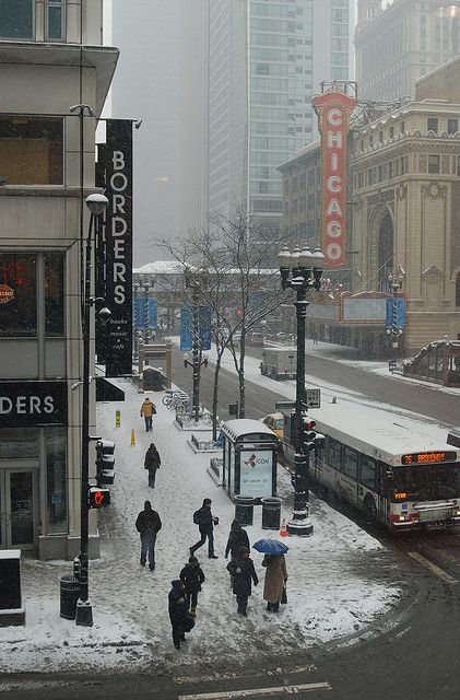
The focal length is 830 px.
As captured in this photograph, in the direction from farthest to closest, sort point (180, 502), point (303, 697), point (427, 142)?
point (427, 142) > point (180, 502) > point (303, 697)

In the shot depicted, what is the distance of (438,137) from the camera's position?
7194cm

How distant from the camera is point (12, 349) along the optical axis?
19.0m

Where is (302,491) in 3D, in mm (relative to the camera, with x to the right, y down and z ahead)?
(1871, 3671, 21406)

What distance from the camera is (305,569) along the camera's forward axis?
18406 mm

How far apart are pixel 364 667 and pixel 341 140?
69008mm

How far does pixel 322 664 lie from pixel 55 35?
1460 cm

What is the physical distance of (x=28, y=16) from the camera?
744 inches

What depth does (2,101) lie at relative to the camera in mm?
18641

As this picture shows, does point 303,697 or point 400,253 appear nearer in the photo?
point 303,697

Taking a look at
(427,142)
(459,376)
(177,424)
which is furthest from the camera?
(427,142)

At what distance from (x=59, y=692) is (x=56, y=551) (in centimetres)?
649

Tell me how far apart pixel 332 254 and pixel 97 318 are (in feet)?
192

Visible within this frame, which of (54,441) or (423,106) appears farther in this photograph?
(423,106)

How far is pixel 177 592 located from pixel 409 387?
40251 millimetres

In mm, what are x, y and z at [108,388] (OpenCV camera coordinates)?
(-3036, 971, 20656)

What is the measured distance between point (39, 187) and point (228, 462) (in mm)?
9887

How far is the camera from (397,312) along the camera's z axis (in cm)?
6494

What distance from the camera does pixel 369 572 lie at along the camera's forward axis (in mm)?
18219

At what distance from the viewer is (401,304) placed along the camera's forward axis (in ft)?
216

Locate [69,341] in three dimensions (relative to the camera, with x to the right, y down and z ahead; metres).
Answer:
(-3.71, -0.19, 19.06)

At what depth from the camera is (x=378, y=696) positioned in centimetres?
1250

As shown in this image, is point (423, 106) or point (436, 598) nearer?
point (436, 598)
